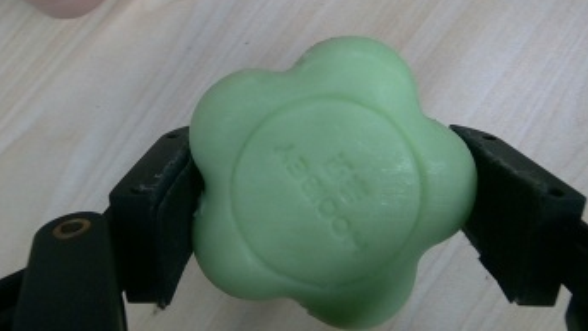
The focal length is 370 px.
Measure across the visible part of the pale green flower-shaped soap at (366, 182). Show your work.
Actual size ≈ 5.8 cm
Edge pixels: (205, 182), (474, 182)
Apparent size = 474 − 205 = 269 px
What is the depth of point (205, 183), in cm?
7.9
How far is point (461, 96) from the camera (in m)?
0.157
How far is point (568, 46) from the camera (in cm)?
15.8
